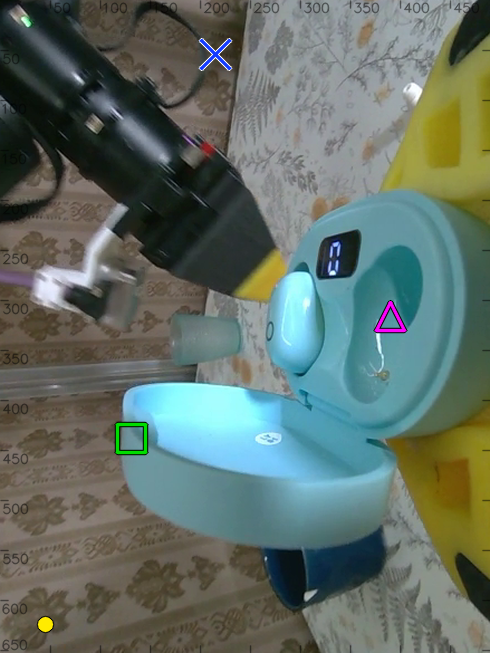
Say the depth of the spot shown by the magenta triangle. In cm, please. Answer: approx. 7.1 cm
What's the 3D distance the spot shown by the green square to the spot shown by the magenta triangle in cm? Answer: approx. 4.4 cm
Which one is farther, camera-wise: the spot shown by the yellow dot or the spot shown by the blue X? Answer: the spot shown by the blue X
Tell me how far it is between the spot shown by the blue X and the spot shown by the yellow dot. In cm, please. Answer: approx. 81.1 cm
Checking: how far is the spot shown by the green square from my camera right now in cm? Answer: approx. 6.1 cm
